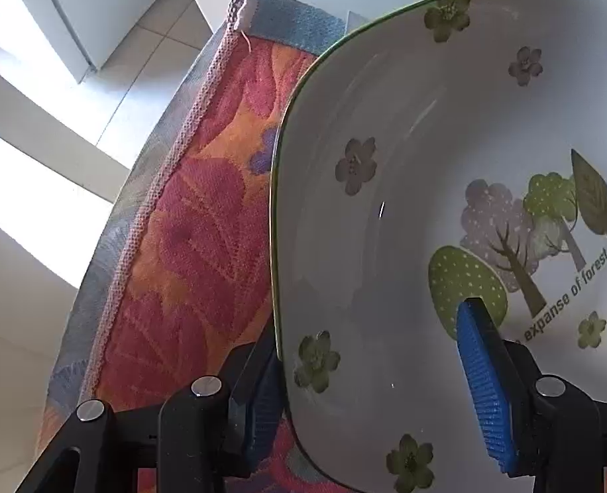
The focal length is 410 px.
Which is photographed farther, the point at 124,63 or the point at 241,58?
the point at 124,63

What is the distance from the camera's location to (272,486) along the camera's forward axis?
150mm

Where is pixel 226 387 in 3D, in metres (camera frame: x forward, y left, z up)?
(0.084, 0.017, -0.031)

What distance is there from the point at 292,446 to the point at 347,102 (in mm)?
131

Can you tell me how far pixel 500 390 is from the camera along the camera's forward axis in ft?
0.252

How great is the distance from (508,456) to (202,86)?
17.4cm

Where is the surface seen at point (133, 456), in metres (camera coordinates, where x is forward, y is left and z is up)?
(0.075, 0.039, -0.046)

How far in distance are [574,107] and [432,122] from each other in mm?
61

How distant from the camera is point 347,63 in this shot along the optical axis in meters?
0.107

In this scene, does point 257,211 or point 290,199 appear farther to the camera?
point 257,211

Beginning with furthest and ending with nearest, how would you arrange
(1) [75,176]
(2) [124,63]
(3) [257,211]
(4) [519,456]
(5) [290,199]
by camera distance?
1. (2) [124,63]
2. (1) [75,176]
3. (3) [257,211]
4. (5) [290,199]
5. (4) [519,456]

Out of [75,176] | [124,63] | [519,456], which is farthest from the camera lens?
[124,63]

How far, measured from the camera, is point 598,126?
121mm

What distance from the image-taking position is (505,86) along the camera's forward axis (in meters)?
0.122

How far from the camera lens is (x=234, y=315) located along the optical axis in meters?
0.154

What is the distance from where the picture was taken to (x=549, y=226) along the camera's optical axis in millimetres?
128

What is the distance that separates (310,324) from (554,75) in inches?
4.81

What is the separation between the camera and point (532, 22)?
4.33 inches

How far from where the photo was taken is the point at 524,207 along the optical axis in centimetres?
12.9

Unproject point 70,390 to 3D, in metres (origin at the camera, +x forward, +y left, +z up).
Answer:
(0.150, 0.104, -0.064)

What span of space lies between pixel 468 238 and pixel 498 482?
9.0 centimetres

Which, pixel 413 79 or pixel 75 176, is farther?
pixel 75 176

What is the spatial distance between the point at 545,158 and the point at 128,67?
40.36 inches
